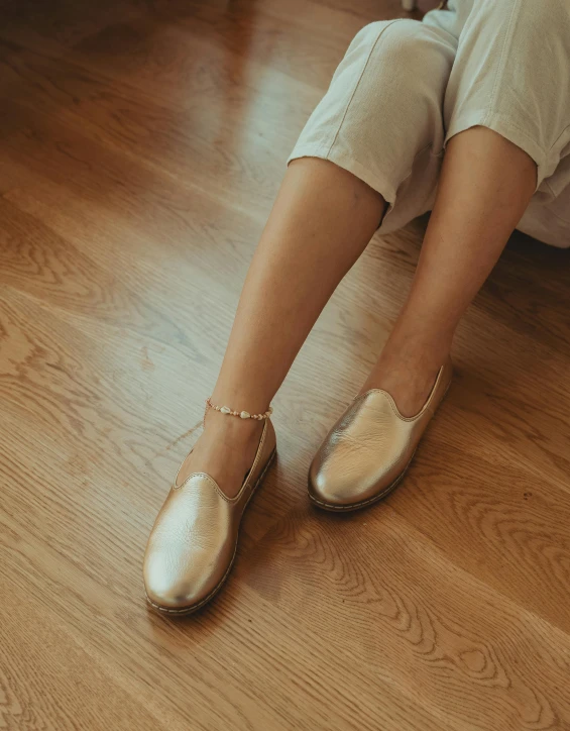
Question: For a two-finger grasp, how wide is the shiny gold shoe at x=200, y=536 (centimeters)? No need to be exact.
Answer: It's about 9 cm across.

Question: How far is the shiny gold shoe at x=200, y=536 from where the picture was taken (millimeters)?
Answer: 1148 mm or so.

